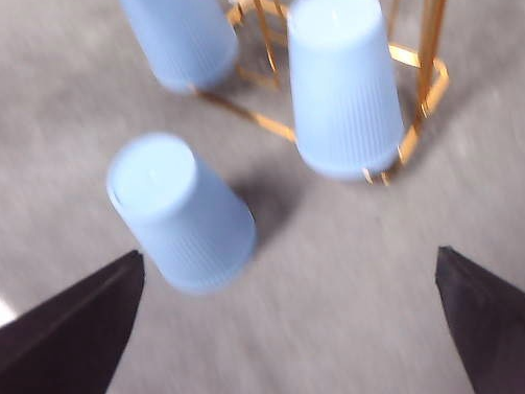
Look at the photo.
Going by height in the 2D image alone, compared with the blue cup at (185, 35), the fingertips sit lower.
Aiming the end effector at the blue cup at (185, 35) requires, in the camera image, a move up.
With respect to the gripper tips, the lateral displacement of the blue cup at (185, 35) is 80 mm to the left.
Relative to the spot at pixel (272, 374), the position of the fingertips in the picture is higher.
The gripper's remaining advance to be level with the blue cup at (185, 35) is 262 mm.
